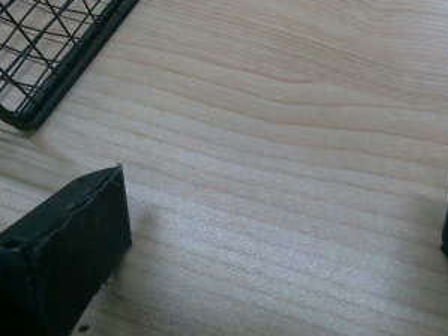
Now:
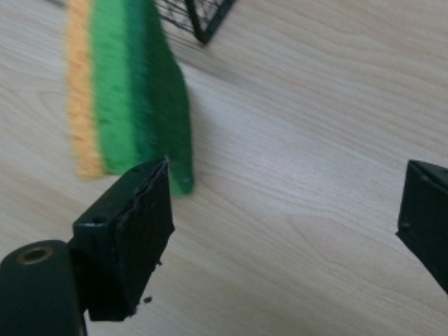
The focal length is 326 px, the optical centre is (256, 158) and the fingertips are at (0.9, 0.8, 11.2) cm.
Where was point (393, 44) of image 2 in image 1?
[382, 91]
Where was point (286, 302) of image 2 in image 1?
out of view
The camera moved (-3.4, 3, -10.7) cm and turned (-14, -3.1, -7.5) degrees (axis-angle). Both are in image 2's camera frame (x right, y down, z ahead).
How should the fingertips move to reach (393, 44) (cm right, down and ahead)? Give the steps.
In image 1: (382, 91)
Lens distortion: small
With the camera's turn undone = (382, 91) rotated by (14, 3.1, 7.5) degrees = (428, 20)
Disparity in x = 428 - 393 = 35 px
Pixels from centre = 428 - 256 = 172 px
Depth = (focal length · move right - pixels from centre · move ahead) / disparity = (326 · (-3.4) - 172 · (-10.7)) / 35 = (-1108.4 - (-1840.4)) / 35 = 732 / 35 = 20.9 cm
Right of the camera = (x - centre x) · depth / focal length = (393 - 256) · 20.9 / 326 = 8.8 cm
Down from the camera = (y - centre y) · depth / focal length = (44 - 158) · 20.9 / 326 = -7.3 cm
Offset = (right, down, depth) - fingertips = (8.8, -7.3, 20.9) - (0.9, 0.8, 11.2) = (7.9, -8.1, 9.7) cm
If I closed now, would that point be between the fingertips? no
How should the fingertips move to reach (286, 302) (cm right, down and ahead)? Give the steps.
In image 1: out of view, so can't triangulate
Estimated depth ≈ 18.2 cm
Right of the camera = (x - centre x) · depth / focal length = (286 - 256) · 18.2 / 326 = 1.7 cm
Down from the camera = (y - centre y) · depth / focal length = (302 - 158) · 18.2 / 326 = 8.0 cm
Offset = (right, down, depth) - fingertips = (1.7, 8.0, 18.2) - (0.9, 0.8, 11.2) = (0.8, 7.2, 7.0) cm
If I closed now, would that point be between the fingertips? no
